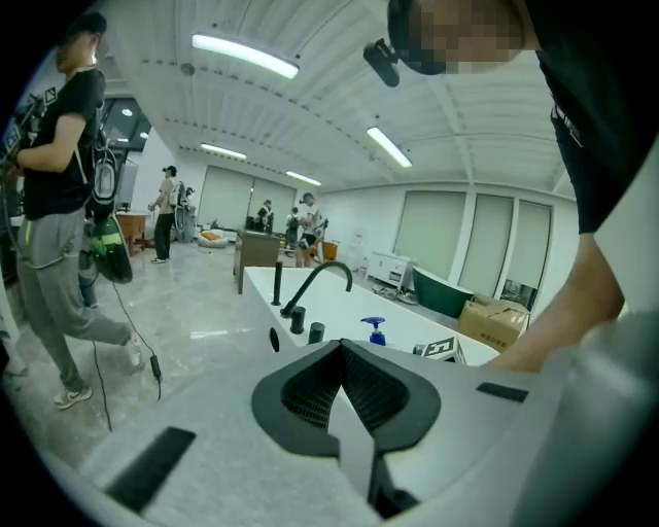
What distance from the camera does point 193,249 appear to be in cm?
316.0

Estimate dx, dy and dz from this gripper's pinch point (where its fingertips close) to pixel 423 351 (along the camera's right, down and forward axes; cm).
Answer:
(16.0, 11.0, 13.6)

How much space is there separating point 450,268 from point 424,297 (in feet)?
3.446

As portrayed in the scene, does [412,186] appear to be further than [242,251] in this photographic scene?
Yes

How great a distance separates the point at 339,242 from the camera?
17.369ft

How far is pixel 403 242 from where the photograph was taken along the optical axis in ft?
12.383

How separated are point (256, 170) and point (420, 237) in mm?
5707

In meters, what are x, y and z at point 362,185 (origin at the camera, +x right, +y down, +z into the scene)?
(0.902, -2.430, 4.477)

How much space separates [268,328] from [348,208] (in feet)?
16.256

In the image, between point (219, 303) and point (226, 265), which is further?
point (226, 265)

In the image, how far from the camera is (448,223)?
297.1 centimetres

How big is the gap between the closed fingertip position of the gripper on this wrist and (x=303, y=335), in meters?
0.439

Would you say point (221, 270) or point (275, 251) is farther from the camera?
point (221, 270)

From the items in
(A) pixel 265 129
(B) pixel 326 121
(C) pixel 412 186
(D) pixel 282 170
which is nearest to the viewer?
(B) pixel 326 121

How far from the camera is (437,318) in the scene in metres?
2.232

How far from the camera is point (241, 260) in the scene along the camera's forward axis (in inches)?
66.82

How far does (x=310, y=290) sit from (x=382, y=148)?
3.221 metres

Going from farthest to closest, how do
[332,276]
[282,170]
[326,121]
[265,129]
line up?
[282,170] > [265,129] > [326,121] > [332,276]

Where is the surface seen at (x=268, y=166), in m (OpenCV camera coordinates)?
(-2.218, -3.325, 4.541)

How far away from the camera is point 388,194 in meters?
4.004

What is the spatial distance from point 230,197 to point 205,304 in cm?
485.9

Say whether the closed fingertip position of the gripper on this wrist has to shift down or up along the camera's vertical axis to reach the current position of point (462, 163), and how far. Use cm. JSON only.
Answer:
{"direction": "up", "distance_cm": 198.2}

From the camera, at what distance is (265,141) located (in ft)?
9.974

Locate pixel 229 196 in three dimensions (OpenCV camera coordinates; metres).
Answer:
(-3.688, -2.407, 4.635)

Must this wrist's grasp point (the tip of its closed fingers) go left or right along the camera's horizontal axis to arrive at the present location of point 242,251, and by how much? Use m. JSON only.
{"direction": "left", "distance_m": 1.077}

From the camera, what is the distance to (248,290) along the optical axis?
36.23 inches

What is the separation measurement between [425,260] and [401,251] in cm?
67.5
